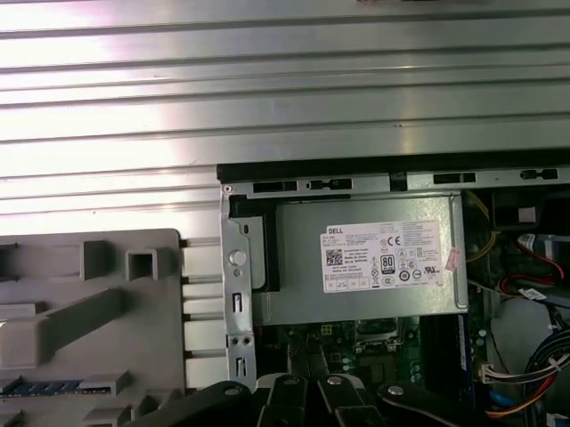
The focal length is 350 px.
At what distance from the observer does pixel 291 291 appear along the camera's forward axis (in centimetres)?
22.2

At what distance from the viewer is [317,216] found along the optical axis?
0.733 feet

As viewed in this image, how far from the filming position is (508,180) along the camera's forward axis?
0.715ft

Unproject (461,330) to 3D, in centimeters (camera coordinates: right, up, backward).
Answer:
(17.3, -11.1, -34.3)

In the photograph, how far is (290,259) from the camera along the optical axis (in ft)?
0.73

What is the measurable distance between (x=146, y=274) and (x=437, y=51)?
399mm

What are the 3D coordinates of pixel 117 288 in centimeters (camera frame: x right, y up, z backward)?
(-17.6, -7.4, -36.7)

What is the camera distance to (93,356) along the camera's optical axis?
36.6 cm

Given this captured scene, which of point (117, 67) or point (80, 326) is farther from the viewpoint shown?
point (117, 67)

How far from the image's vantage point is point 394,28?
391 millimetres

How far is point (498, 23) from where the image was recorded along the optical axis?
0.39 metres

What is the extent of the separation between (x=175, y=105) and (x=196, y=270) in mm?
182

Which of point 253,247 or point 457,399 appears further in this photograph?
point 457,399

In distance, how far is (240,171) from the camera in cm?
21.1

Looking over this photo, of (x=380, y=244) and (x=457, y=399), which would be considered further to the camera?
(x=457, y=399)

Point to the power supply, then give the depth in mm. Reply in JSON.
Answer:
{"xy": [374, 268], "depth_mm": 224}

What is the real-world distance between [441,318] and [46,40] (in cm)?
52.0

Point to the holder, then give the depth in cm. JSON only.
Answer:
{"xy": [90, 303], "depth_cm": 30.9}

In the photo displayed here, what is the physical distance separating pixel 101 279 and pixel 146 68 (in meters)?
0.23
